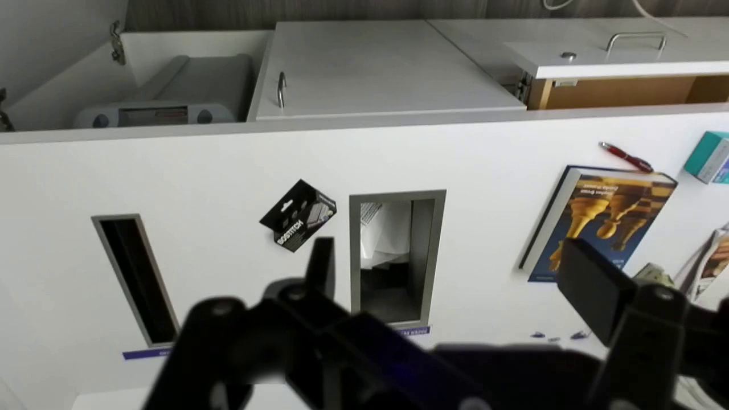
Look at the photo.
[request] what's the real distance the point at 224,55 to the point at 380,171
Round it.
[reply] 82 centimetres
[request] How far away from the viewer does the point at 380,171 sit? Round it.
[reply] 67 centimetres
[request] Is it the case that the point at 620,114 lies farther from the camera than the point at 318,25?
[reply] No
